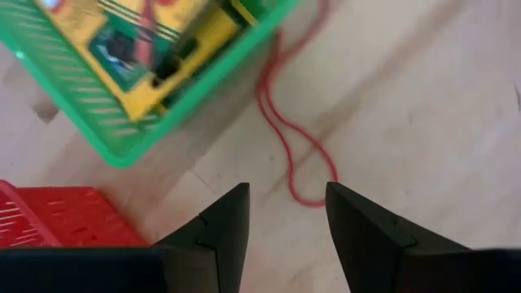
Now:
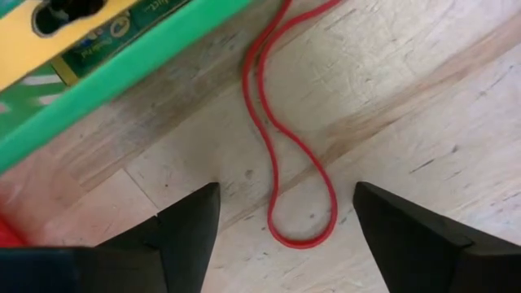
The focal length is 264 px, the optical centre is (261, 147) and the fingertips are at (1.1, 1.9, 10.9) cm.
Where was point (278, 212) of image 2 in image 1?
[296, 183]
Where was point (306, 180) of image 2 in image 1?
[310, 157]
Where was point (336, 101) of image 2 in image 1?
[320, 100]
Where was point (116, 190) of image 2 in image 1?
[187, 186]
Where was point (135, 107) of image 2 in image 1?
[195, 128]
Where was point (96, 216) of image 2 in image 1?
[175, 207]
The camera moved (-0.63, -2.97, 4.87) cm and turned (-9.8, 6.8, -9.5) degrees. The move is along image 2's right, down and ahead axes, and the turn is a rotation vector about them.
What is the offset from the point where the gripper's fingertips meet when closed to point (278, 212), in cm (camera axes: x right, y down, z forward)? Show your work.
Same point in image 1: (296, 183)
Lens distortion: small
With the camera's turn undone = (296, 183) rotated by (9.8, -6.8, 9.5) degrees = (262, 140)
Parallax in y = 140 - 212 = -72 px
Pixels from centre = 140 - 147 = -7 px
Depth = (focal length × move down - pixels from centre × move ahead) / parallax = (264 × (-2.97) - (-7) × 4.87) / (-72) = (-784.08 - (-34.09)) / (-72) = -749.99 / (-72) = 10.4 cm
Right of the camera = (x - centre x) × depth / focal length = (278 - 261) × 10.4 / 264 = 0.7 cm
Down from the camera = (y - centre y) × depth / focal length = (212 - 147) × 10.4 / 264 = 2.6 cm
From the fingertips = (right, down, depth) - fingertips = (0.7, 2.6, 10.4) - (1.1, 1.9, 10.9) = (-0.4, 0.7, -0.5) cm
Between the fingers? yes
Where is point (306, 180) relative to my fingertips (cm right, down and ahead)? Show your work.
Same point in image 1: (310, 157)
Lens distortion: small
With the camera's turn undone = (310, 157) rotated by (9.8, -6.8, 9.5) degrees = (280, 117)
Parallax in y = 117 - 180 = -63 px
Pixels from centre = 117 - 147 = -30 px
Depth = (focal length × move down - pixels from centre × move ahead) / parallax = (264 × (-2.97) - (-30) × 4.87) / (-63) = (-784.08 - (-146.1)) / (-63) = -637.98 / (-63) = 10.1 cm
Right of the camera = (x - centre x) × depth / focal length = (306 - 261) × 10.1 / 264 = 1.7 cm
Down from the camera = (y - centre y) × depth / focal length = (180 - 147) × 10.1 / 264 = 1.3 cm
From the fingertips = (right, down, depth) - fingertips = (1.7, 1.3, 10.1) - (1.1, 1.9, 10.9) = (0.6, -0.6, -0.8) cm
Between the fingers? yes
